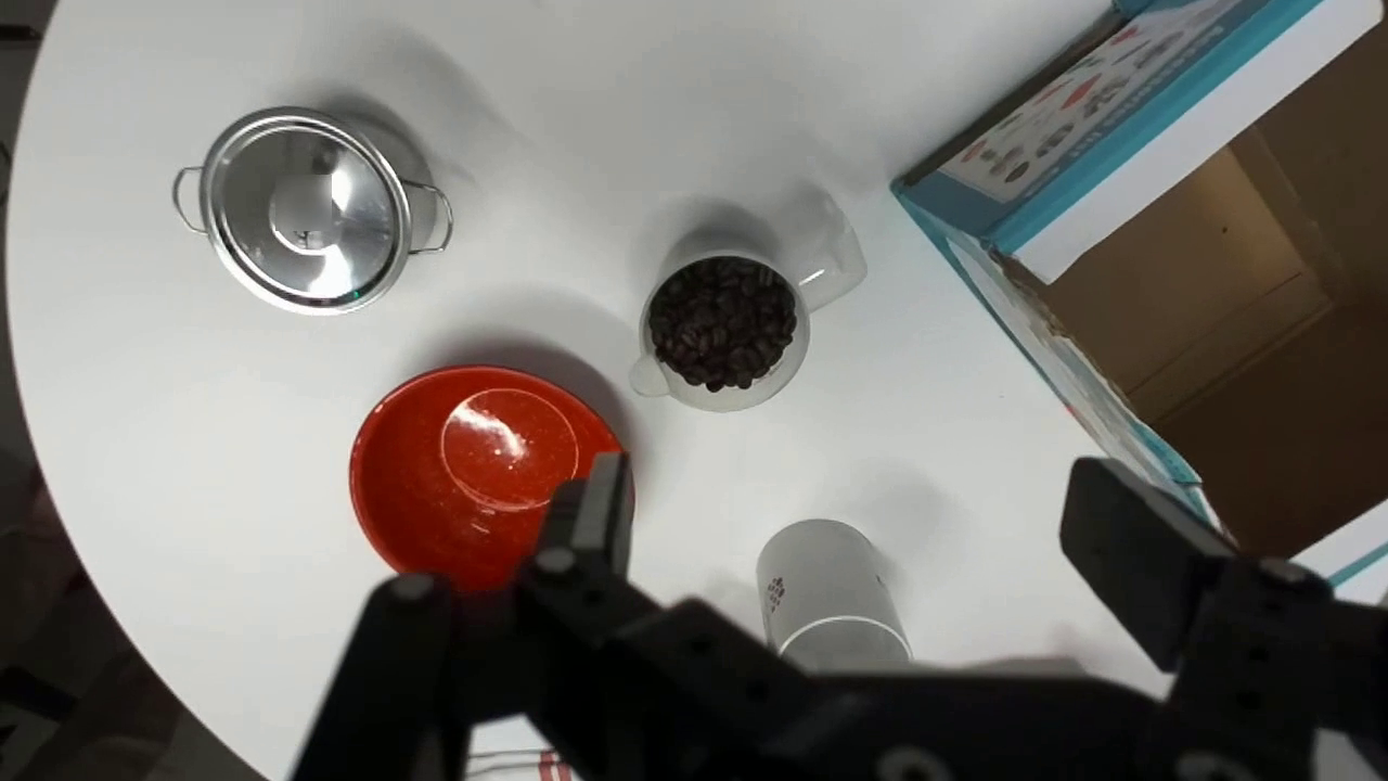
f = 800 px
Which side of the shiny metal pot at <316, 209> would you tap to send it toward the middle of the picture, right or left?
left

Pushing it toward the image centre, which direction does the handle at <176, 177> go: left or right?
right

